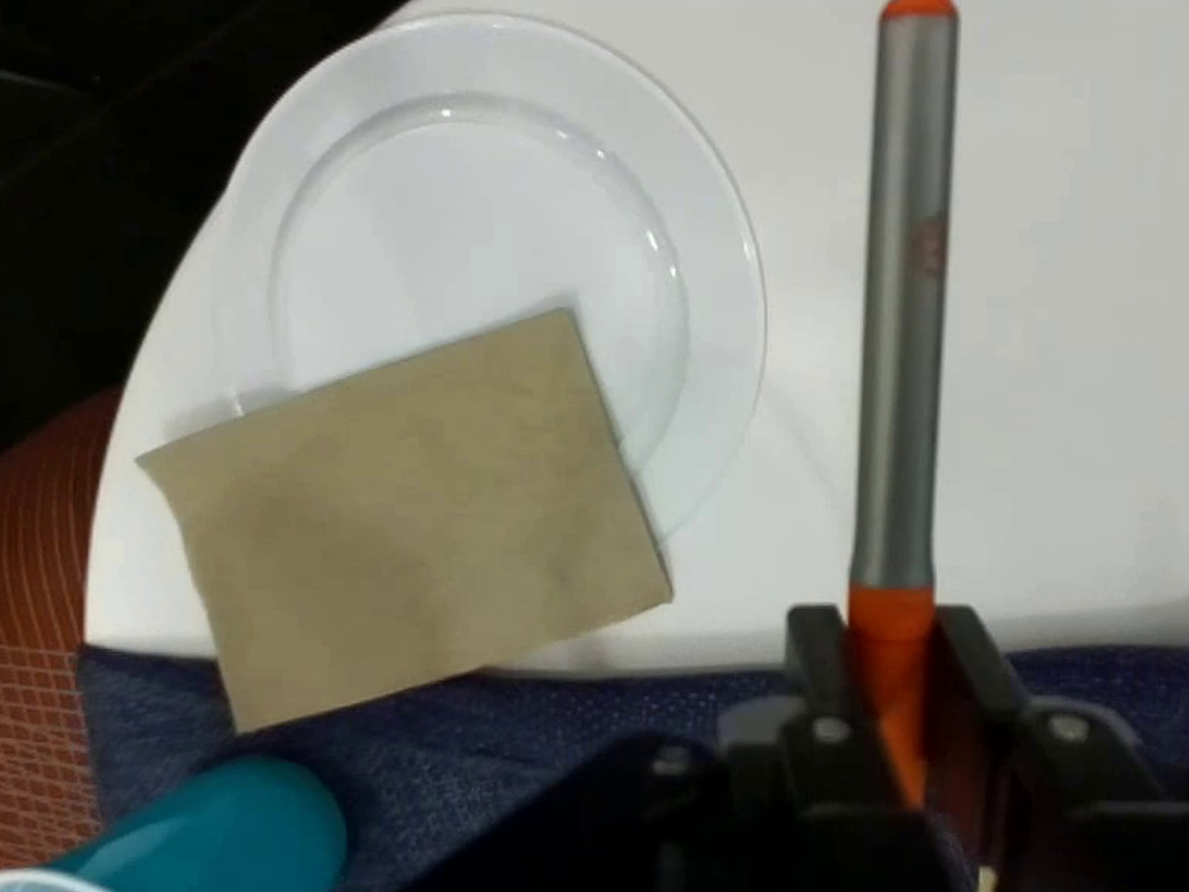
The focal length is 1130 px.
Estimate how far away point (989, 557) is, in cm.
35.1
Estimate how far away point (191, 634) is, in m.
0.41
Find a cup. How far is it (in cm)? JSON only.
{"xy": [220, 875], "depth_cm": 34.6}
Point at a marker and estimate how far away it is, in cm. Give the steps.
Location: (905, 309)
Endpoints: (861, 401), (939, 404)
Size in pixels = sqrt((939 - 861)**2 + (404 - 401)**2) = 78 px
Actual size ~ 1.0 cm
Distance = focal length * actual size / size in pixels = 1130 * 1.0 / 78 = 14.5 cm
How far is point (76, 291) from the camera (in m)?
1.17
